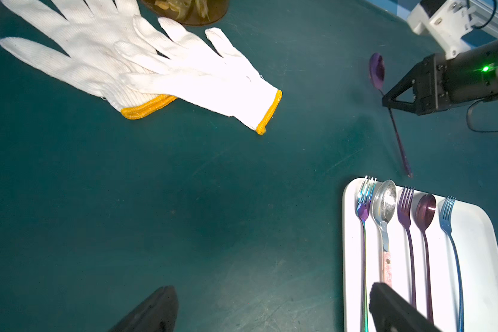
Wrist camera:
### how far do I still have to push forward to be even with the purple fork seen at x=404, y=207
18.4 cm more.

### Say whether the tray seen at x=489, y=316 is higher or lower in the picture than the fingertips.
The tray seen at x=489, y=316 is lower in the picture.

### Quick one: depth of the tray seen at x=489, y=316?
About 30.3 cm from the camera.

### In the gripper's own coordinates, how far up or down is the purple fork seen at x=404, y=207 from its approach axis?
The up/down move of the end effector in its own frame that lines it up with the purple fork seen at x=404, y=207 is 10.3 cm down.

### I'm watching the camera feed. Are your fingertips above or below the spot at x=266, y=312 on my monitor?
In the 2D image, the fingertips are above the spot at x=266, y=312.

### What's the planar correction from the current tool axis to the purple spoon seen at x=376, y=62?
Shift it 18.1 cm to the right and 8.2 cm up.

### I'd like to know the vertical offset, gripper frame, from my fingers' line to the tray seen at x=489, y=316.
Just 23.8 cm down.

